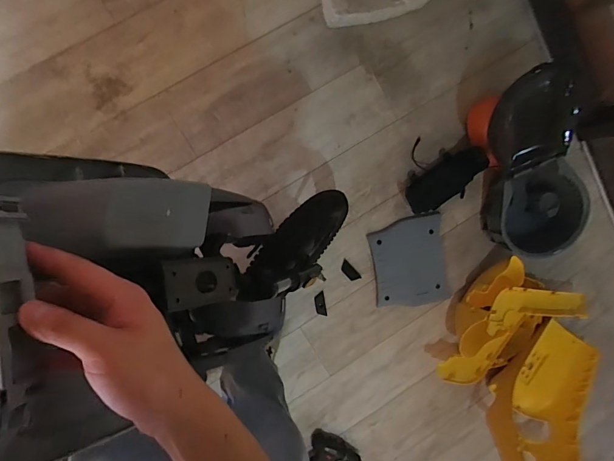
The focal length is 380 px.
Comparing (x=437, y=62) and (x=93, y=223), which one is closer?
(x=93, y=223)

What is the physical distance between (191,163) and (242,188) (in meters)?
0.158

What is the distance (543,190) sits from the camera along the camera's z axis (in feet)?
3.778

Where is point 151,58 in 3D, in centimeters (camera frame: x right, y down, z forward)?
(-41.9, -46.4, 103.8)

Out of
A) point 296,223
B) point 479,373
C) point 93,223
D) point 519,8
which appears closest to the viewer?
point 93,223

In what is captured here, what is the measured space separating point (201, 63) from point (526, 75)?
33.11 inches

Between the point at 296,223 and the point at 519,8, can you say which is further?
the point at 519,8

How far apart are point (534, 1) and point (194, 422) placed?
1291 mm

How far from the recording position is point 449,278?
1301 mm

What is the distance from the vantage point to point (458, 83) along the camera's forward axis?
3.825 ft

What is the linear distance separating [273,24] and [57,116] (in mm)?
627

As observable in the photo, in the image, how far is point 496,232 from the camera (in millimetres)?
1170

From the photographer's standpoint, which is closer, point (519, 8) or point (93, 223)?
point (93, 223)

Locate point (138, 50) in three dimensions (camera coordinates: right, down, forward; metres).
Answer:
(-0.449, -0.479, 1.026)

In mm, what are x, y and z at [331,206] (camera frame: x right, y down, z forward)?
(62, -60, 964)

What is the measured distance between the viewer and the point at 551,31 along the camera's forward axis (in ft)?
3.274

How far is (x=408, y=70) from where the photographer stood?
1.130 metres

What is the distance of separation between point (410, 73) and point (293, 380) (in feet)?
3.353

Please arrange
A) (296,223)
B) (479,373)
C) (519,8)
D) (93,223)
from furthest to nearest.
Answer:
(479,373) → (519,8) → (296,223) → (93,223)

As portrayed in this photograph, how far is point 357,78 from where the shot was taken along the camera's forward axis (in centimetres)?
113.6

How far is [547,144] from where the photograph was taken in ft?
2.960

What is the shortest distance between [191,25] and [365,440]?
56.11 inches

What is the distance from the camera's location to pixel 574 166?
1.002m
